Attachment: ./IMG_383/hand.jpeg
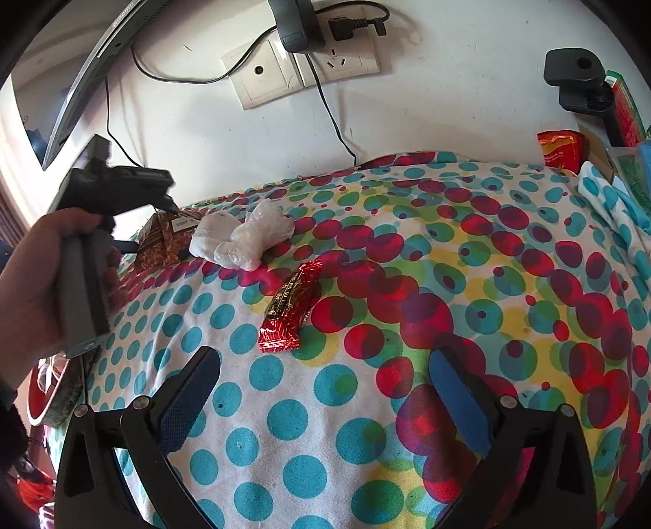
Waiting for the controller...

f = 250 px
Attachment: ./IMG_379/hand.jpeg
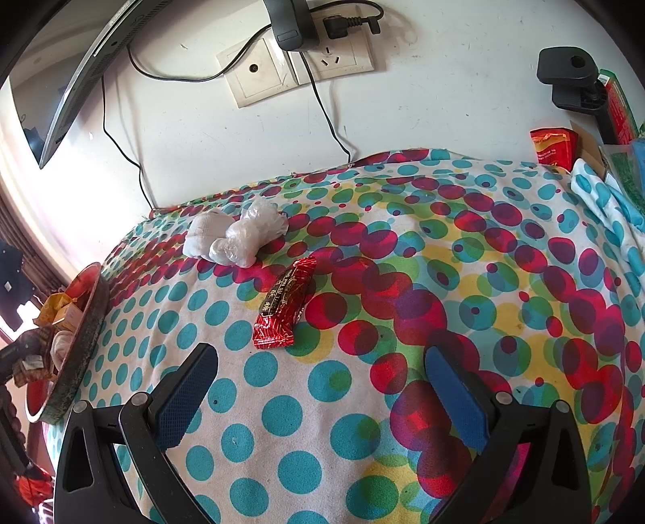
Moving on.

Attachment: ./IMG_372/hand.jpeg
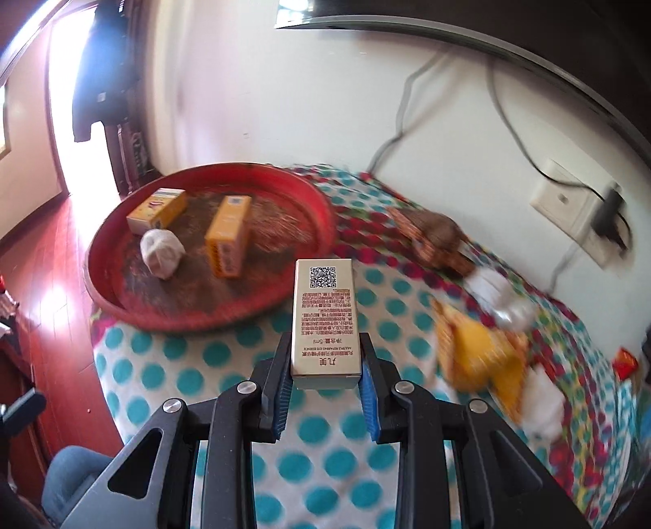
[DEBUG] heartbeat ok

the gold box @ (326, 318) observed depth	0.11 meters
